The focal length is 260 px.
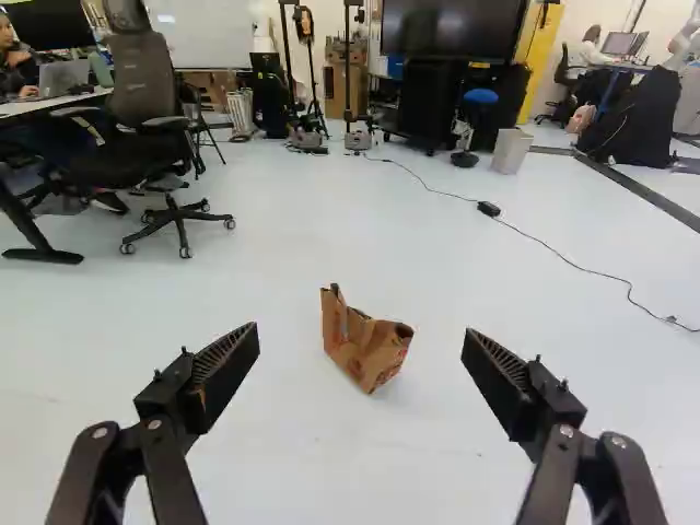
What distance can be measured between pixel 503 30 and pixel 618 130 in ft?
6.80

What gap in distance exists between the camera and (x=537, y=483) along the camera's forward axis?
0.09 m

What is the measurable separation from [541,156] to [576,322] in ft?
10.06

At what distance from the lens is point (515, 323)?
127.8 centimetres

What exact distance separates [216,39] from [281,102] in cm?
176.0

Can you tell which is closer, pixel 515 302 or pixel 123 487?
pixel 123 487

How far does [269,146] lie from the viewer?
11.291 ft

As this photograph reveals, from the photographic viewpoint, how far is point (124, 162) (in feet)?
4.41

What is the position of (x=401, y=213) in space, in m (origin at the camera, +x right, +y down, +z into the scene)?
(0.340, -0.481, 2.103)

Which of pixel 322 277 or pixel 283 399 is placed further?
pixel 322 277

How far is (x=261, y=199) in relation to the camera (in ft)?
7.37

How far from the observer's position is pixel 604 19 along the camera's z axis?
3.98 m

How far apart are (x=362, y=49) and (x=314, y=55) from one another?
36.56 inches

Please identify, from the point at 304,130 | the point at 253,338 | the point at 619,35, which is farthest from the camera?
the point at 619,35

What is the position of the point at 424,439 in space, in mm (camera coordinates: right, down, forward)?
(223, 566, 889)

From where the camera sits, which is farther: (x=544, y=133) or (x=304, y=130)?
(x=544, y=133)

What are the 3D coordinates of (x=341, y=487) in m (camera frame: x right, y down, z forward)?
(-0.053, 0.646, 0.782)

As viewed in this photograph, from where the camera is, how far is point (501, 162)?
2.83m

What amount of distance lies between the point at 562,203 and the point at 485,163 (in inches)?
43.44

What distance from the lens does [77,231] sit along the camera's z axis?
1.80m

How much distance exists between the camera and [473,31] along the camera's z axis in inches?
98.24

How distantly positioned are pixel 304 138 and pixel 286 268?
2.41 meters

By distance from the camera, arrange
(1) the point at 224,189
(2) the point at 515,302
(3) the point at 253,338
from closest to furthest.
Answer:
(3) the point at 253,338, (2) the point at 515,302, (1) the point at 224,189
